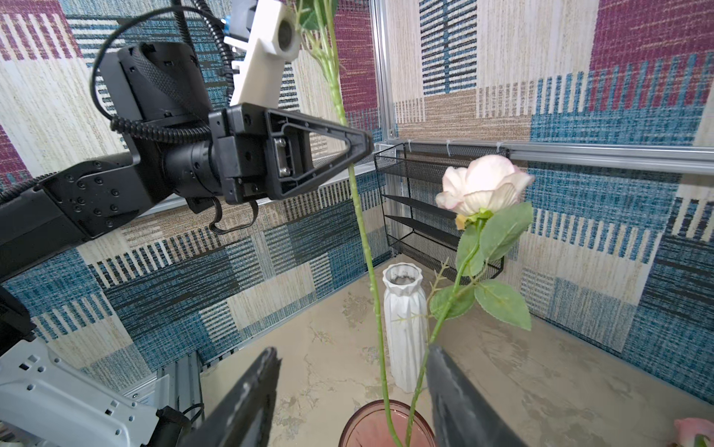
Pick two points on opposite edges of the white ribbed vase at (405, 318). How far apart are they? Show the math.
Physical size: about 24.6 cm
Edge pixels: (402, 262), (411, 392)
Size in the image = sqrt((411 - 402)^2 + (392 - 262)^2) = 130 px
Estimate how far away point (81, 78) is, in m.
0.455
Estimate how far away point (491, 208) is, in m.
0.243
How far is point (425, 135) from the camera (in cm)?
74.7
